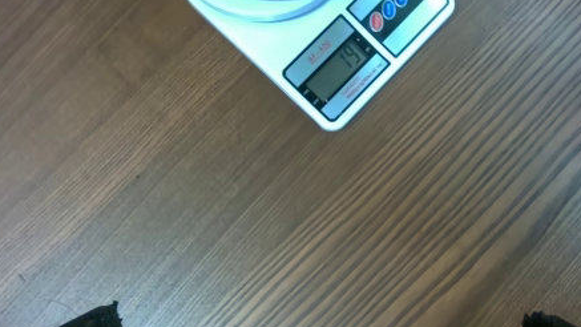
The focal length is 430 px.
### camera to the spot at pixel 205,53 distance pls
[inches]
Somewhere near 14.1 in.

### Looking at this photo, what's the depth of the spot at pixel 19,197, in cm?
Its depth is about 35.3 cm.

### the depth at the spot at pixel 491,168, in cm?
I'd estimate 32.6 cm.

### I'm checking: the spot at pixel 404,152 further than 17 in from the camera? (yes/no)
No.

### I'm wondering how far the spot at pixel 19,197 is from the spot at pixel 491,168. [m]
The distance is about 0.368 m.

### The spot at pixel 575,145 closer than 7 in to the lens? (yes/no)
No.

